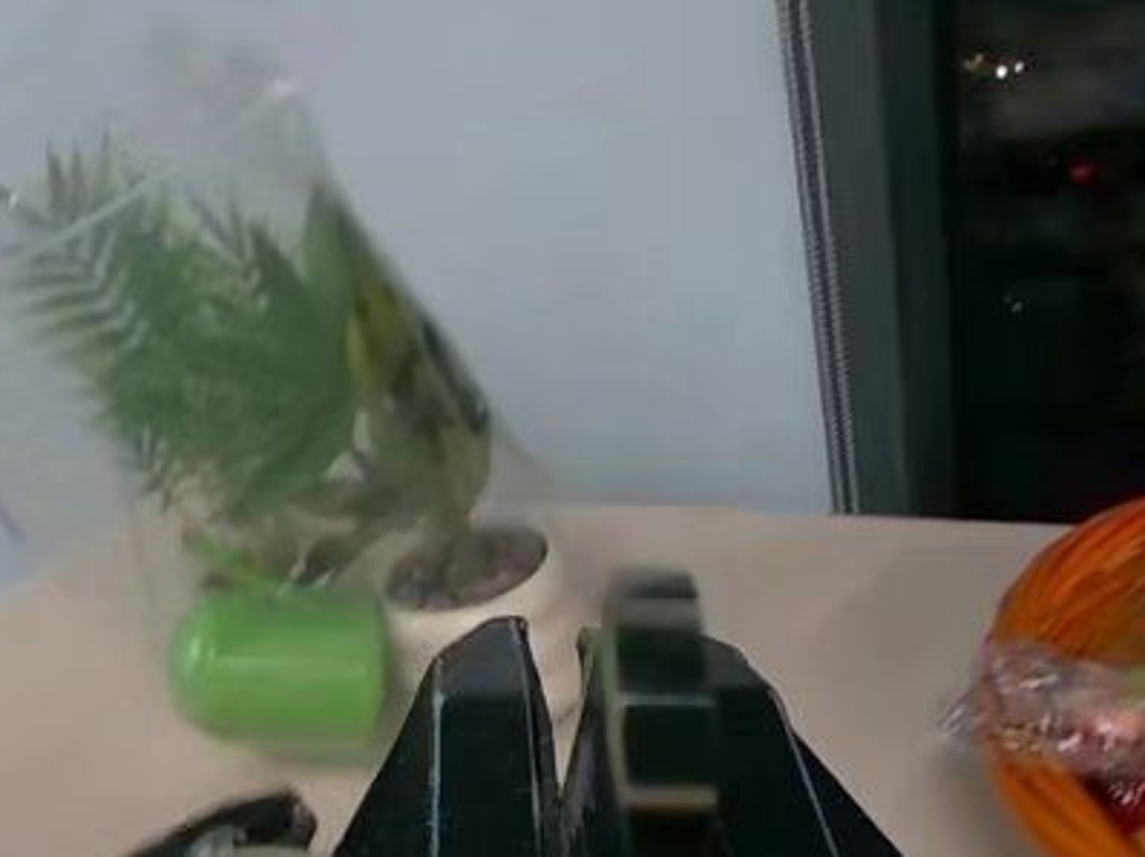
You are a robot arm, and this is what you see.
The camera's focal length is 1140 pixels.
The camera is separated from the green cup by forty-seven centimetres.
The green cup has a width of nine centimetres.
